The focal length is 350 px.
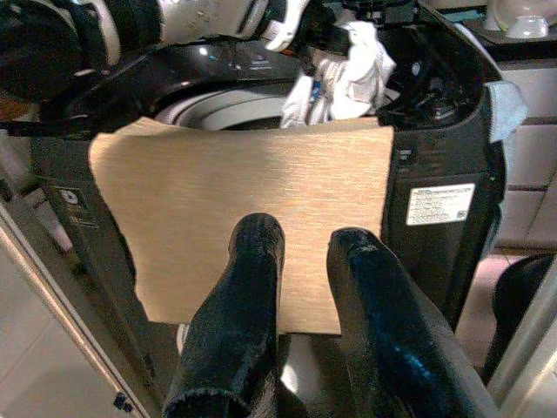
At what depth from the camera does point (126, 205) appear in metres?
0.414

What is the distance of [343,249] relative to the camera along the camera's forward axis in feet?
0.285

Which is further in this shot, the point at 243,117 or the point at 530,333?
the point at 243,117

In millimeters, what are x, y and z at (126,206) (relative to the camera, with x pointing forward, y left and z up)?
(414, 179, -1)

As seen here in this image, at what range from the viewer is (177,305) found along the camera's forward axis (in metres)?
0.485

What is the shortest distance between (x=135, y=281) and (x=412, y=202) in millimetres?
375

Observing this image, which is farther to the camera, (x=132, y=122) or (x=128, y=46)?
(x=132, y=122)

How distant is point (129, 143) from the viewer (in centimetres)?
37.5

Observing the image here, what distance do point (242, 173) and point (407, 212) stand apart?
177mm

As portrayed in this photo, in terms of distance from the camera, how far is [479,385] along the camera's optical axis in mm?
57

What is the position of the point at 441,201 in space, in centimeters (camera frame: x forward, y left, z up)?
(35.6, -16.7, 0.4)

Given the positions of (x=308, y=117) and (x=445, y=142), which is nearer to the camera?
(x=445, y=142)

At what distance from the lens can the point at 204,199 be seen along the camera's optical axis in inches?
15.32

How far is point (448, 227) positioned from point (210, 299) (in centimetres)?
36.2

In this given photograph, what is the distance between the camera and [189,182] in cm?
38.3

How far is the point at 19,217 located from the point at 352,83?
0.441 meters

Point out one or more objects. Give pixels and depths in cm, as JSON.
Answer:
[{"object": "black top-loading washing machine", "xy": [435, 131], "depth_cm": 32.8}]

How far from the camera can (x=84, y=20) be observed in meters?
0.233
